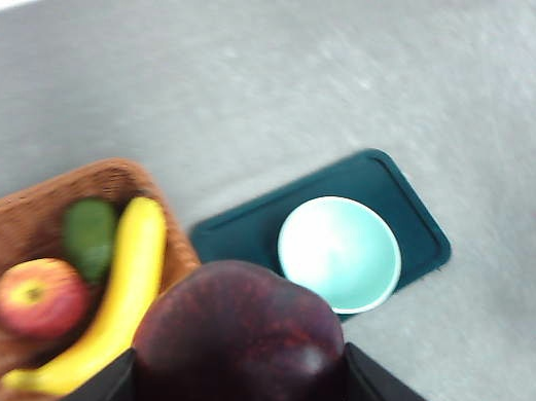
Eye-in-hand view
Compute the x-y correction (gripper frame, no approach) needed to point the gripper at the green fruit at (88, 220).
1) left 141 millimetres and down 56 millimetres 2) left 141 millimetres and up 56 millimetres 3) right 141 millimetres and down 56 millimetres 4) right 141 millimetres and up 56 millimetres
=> 1)
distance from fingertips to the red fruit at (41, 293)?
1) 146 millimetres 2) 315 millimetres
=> 2)
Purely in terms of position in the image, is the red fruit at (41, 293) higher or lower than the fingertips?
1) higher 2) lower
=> 1)
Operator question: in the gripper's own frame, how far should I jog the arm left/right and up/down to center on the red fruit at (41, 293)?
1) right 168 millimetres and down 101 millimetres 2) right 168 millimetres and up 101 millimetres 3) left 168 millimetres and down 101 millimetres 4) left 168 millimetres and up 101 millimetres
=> 3)
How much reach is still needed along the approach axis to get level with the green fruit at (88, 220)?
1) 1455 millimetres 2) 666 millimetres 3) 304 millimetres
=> 3)
